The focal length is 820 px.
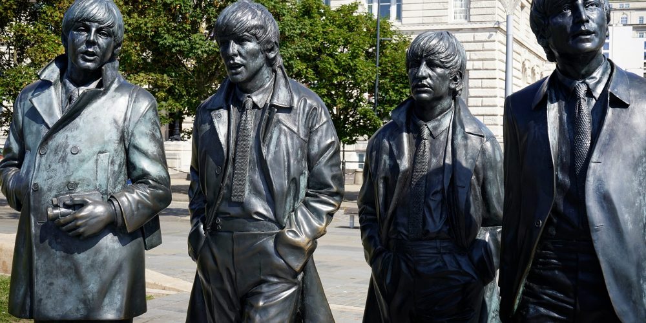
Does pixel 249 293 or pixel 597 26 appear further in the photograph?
pixel 249 293

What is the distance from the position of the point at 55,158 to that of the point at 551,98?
2.55 metres

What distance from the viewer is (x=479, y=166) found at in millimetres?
4668

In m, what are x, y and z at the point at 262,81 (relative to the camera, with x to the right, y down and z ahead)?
(-0.34, -0.46, 4.68)

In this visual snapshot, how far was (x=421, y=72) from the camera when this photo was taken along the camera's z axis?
4.68 metres

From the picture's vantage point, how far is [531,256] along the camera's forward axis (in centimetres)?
353

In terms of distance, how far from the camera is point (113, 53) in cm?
460

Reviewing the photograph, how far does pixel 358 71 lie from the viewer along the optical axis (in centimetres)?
2675

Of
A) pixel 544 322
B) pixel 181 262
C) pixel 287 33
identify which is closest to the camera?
pixel 544 322

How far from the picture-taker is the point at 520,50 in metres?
40.2

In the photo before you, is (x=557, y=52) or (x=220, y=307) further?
(x=220, y=307)

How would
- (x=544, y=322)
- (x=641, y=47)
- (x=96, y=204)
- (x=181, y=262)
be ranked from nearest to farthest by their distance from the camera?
(x=544, y=322), (x=96, y=204), (x=181, y=262), (x=641, y=47)

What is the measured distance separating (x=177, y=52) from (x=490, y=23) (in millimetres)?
19468

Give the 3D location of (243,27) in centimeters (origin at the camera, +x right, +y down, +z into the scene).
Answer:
(-43, -74, 450)

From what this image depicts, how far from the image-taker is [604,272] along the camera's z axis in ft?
11.0

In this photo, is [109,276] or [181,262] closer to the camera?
[109,276]

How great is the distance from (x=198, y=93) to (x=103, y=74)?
17150 mm

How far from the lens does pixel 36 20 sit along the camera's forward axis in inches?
742

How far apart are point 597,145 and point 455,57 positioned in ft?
4.76

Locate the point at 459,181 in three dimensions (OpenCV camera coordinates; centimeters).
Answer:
(76, 11, 459)

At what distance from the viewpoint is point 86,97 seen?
4402 mm

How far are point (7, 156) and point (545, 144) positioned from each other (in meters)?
2.89

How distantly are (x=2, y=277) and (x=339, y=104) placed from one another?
18.1m
